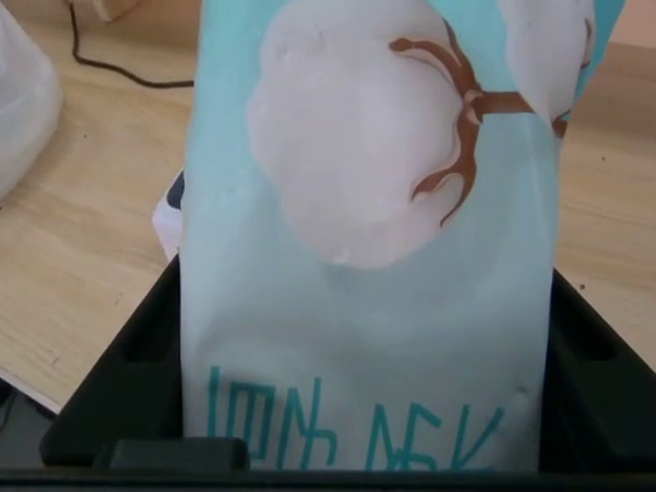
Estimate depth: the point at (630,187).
336 millimetres.
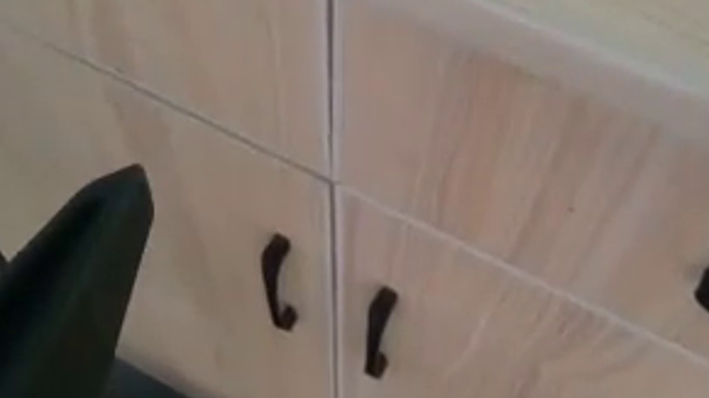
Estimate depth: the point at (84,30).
397 millimetres.
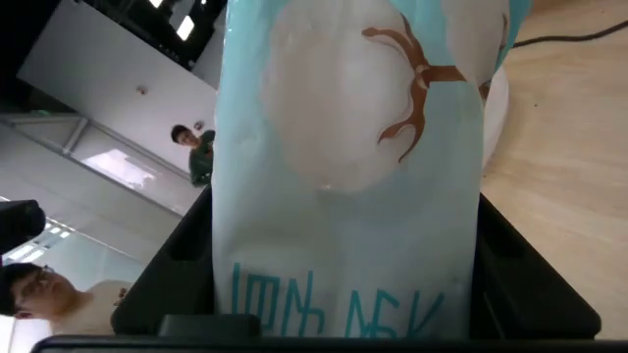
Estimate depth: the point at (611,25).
350 millimetres.
